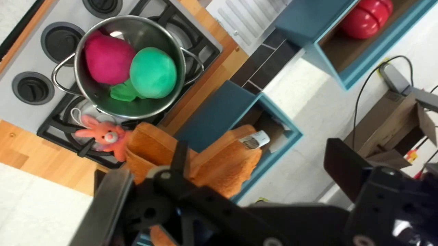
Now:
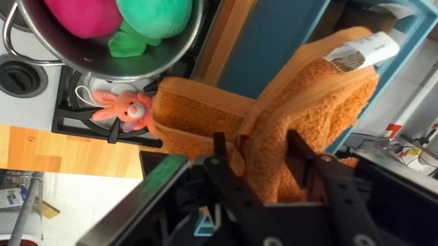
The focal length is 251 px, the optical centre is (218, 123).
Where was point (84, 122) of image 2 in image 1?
[66, 134]
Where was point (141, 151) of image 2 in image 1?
[97, 170]
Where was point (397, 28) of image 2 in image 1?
[285, 134]
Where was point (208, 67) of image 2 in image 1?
[172, 121]
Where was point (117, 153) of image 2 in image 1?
[77, 166]
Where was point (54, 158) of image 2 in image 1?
[22, 156]
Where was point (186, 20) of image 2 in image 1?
[169, 93]
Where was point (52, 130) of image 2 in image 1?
[37, 133]
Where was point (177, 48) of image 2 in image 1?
[157, 106]
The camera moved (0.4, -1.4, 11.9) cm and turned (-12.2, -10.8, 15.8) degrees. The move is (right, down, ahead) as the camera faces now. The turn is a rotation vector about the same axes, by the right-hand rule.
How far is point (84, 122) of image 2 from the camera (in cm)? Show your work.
In image 1: (66, 134)
Lens distortion: small
With the camera's turn undone = (66, 134) rotated by (12.2, 10.8, -15.8) degrees = (125, 114)
Disparity in x = 125 - 84 = 41 px
Pixels from centre = 125 - 218 = -93 px
Depth = (focal length * move right - pixels from centre * move ahead) / disparity = (251 * 0.4 - (-93) * 11.9) / 41 = (100.4 - (-1106.7)) / 41 = 1207.1 / 41 = 29.4 cm
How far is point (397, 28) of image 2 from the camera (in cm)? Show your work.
In image 1: (285, 134)
Lens distortion: small
With the camera's turn undone = (285, 134) rotated by (12.2, 10.8, -15.8) degrees = (334, 52)
Disparity in x = 334 - 397 = -63 px
Pixels from centre = 334 - 218 = 116 px
Depth = (focal length * move right - pixels from centre * move ahead) / disparity = (251 * 0.4 - 116 * 11.9) / (-63) = (100.4 - 1380.4) / (-63) = -1280 / (-63) = 20.3 cm
